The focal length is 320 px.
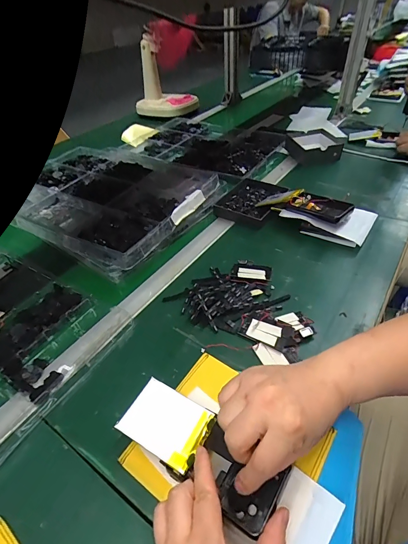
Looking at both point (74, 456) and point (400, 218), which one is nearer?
point (74, 456)

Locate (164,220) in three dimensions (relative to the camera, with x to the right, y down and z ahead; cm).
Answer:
(-7.1, -9.3, 56.6)

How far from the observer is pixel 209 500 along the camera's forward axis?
9.73 inches

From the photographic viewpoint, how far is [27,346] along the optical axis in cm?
42.8

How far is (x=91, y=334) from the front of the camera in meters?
0.45

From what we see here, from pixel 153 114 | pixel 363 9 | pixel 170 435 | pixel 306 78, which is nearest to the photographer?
pixel 170 435

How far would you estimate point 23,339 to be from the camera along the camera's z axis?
1.437ft

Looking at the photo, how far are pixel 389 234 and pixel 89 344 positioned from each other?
1.802ft

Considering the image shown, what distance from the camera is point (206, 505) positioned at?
0.800ft

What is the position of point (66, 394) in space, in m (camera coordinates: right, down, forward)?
(-0.168, 0.149, 0.385)

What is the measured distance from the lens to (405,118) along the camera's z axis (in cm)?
87.2

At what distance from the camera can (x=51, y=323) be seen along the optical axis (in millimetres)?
458

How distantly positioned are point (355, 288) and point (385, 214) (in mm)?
240

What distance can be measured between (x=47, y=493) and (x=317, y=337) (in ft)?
1.15

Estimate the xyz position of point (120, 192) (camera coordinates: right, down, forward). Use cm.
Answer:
(-18.1, -17.2, 68.2)

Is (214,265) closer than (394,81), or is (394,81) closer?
(214,265)

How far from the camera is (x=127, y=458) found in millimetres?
327

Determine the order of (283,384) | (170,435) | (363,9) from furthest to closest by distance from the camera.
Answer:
1. (363,9)
2. (170,435)
3. (283,384)

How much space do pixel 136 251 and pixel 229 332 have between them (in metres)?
0.21

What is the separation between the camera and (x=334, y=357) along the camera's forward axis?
308mm

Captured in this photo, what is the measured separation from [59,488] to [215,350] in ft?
0.71

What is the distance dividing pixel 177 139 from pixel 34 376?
0.81 metres

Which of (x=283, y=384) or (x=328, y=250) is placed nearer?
(x=283, y=384)
